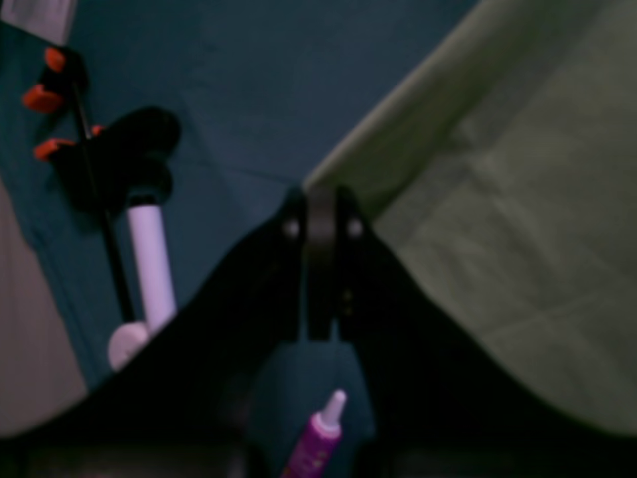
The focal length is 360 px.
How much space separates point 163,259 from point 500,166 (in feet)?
0.546

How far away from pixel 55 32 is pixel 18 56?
0.051 m

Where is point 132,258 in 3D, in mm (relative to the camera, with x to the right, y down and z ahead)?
(-110, 12, 213)

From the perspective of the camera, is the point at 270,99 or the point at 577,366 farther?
the point at 270,99

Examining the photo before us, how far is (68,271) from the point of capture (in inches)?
9.86

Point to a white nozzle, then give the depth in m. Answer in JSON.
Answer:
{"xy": [335, 408], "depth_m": 0.153}

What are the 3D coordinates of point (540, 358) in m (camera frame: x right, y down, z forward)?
(0.079, 0.042, 0.127)

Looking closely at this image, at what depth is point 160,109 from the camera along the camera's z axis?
19.4 centimetres

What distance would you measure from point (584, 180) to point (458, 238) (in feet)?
0.147

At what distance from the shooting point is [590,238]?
120 mm

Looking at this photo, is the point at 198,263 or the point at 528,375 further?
the point at 198,263

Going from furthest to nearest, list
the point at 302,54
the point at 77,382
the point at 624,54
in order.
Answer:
the point at 77,382 > the point at 302,54 > the point at 624,54

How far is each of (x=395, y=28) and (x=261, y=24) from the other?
68mm

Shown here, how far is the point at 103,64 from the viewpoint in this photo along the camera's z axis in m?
0.230

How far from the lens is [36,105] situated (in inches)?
9.67

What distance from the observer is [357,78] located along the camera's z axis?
0.508 feet

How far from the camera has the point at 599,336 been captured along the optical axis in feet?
0.391

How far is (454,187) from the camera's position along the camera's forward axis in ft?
0.454
